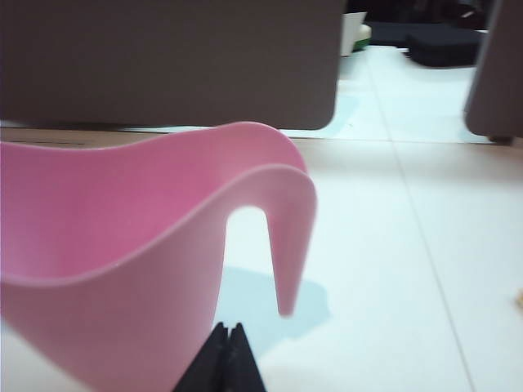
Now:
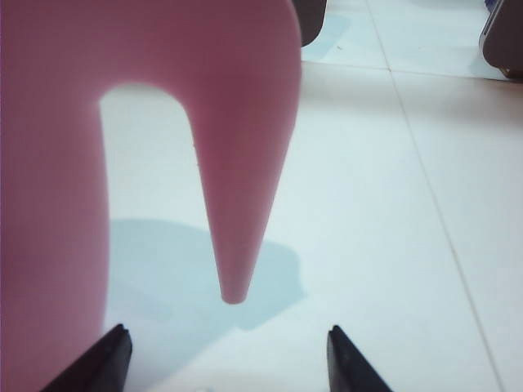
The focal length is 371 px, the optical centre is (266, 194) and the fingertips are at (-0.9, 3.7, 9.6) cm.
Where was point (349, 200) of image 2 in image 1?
[361, 247]
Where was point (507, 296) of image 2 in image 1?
[475, 310]
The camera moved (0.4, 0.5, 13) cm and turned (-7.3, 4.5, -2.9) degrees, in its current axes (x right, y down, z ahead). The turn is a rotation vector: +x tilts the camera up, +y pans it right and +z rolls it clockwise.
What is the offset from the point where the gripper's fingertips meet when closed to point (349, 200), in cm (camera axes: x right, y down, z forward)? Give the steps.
In image 1: (361, 247)
Lens distortion: small
Corrected for the turn = (361, 247) rotated by (7.3, -4.5, 2.9) degrees = (328, 203)
Parallax in x = 328 - 349 = -21 px
Pixels from centre = 328 - 266 = 62 px
Depth = (focal length * move right - pixels from centre * move ahead) / parallax = (371 * 0.4 - 62 * 13) / (-21) = (148.4 - 806) / (-21) = -657.6 / (-21) = 31.3 cm
Right of the camera = (x - centre x) * depth / focal length = (349 - 266) * 31.3 / 371 = 7.0 cm
Down from the camera = (y - centre y) * depth / focal length = (200 - 194) * 31.3 / 371 = 0.5 cm
Offset = (right, down, depth) - fingertips = (7.0, 0.5, 31.3) - (-0.9, 3.7, 9.6) = (7.9, -3.2, 21.7) cm
Is that point where the fingertips would close? no
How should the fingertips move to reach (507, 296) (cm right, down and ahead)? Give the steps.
In image 1: (475, 310)
Lens distortion: small
Corrected for the turn = (475, 310) rotated by (7.3, -4.5, 2.9) degrees = (428, 265)
Parallax in x = 428 - 507 = -79 px
Pixels from centre = 428 - 266 = 162 px
Depth = (focal length * move right - pixels from centre * move ahead) / parallax = (371 * 0.4 - 162 * 13) / (-79) = (148.4 - 2106) / (-79) = -1957.6 / (-79) = 24.8 cm
Right of the camera ~ 16.0 cm
Down from the camera ~ 6.7 cm
Offset = (right, down, depth) - fingertips = (16.0, 6.7, 24.8) - (-0.9, 3.7, 9.6) = (16.9, 3.0, 15.2) cm
Is that point where the fingertips would close? no
